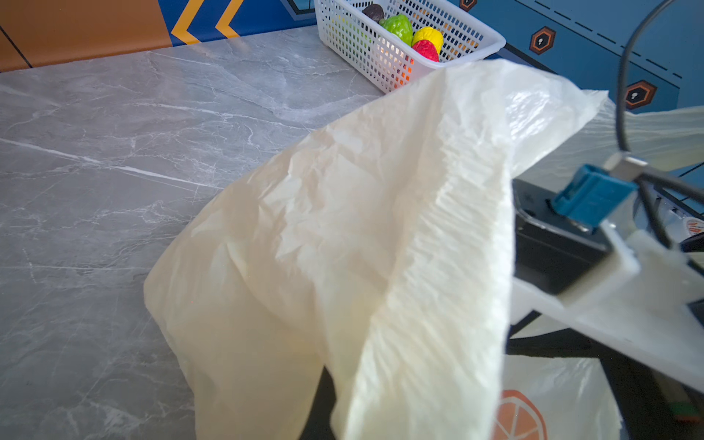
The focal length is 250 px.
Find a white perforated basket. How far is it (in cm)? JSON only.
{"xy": [372, 49], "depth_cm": 44.8}
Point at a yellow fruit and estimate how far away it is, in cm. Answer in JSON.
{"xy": [429, 34], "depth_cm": 51.7}
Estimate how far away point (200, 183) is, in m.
0.311
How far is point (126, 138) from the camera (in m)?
0.326
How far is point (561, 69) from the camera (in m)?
0.523
